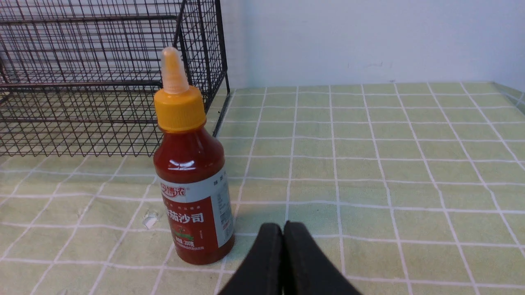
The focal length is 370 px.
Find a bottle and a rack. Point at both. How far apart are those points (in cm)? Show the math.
Bottle: at (188, 158), depth ~ 25.6 cm
Rack: at (97, 60), depth ~ 57.9 cm
Gap across the image ~ 25.9 cm
Depth gap = 57.9 - 25.6 = 32.3 cm
Distance = sqrt(gap across the image**2 + depth gap**2) = sqrt(25.9**2 + 32.3**2) = 41.4 cm
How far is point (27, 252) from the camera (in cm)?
33.6
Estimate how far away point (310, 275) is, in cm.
8.3
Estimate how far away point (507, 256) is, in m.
0.307
